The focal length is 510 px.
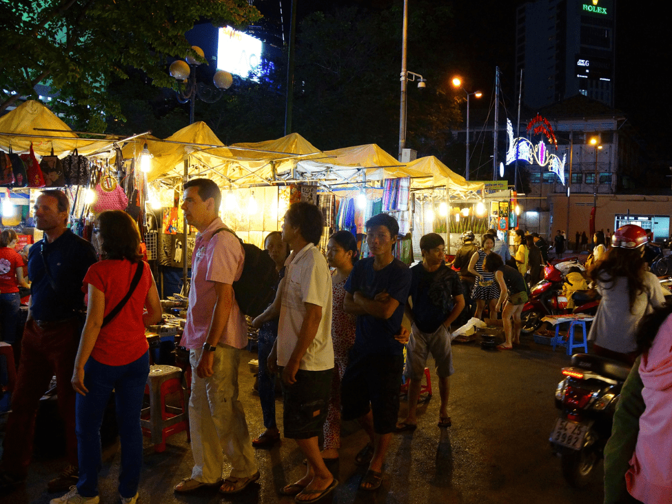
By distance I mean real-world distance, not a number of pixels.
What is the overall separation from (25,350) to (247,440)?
5.78 ft

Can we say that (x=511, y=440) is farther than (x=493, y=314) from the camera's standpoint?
No

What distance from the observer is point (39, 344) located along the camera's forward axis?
3.69m

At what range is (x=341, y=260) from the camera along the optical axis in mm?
4488

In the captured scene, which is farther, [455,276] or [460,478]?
[455,276]

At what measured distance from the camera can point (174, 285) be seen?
1116 cm

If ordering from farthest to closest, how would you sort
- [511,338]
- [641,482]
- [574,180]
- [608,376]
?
[574,180] > [511,338] > [608,376] > [641,482]

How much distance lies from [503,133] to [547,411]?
42.9 metres

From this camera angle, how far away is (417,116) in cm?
2166

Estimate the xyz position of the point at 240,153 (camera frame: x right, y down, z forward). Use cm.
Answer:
(-178, -185, 957)

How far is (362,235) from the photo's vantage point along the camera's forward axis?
1052 centimetres

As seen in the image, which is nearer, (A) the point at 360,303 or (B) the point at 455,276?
(A) the point at 360,303

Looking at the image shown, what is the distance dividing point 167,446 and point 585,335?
7.25 meters

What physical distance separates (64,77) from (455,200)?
12529mm

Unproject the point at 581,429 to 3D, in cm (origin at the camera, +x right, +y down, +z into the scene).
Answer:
(176, 128, 367)

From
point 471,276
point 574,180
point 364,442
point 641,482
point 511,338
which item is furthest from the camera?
point 574,180

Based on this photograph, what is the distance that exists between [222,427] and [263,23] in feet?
77.1

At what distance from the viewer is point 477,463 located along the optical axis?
440 centimetres

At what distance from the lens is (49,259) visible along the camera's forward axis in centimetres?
373

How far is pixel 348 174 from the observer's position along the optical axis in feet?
35.8

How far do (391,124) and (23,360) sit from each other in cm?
1917

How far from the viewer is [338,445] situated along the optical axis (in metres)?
4.47

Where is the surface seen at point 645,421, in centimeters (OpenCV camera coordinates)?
(114, 62, 188)
